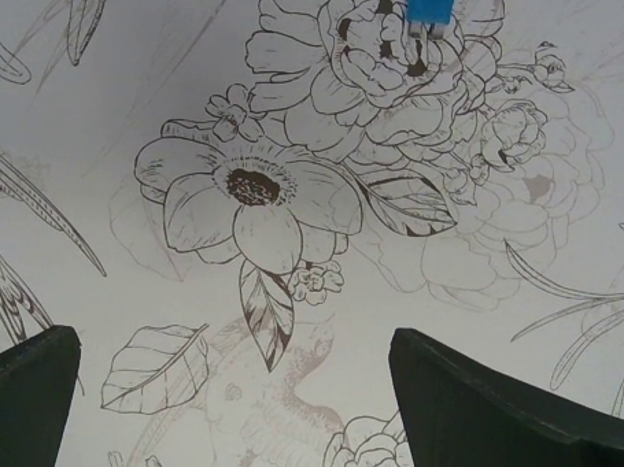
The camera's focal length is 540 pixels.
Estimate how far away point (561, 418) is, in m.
0.082
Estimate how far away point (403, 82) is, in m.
0.228
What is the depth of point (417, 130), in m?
0.232
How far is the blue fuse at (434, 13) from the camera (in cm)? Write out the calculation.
True size ≈ 1.8 cm
Edge pixels: (408, 13), (450, 13)
Size in the image = 450 - 408 = 42 px
Depth = focal length × true size / size in the image = 540 × 1.8 / 42 = 23.1 cm
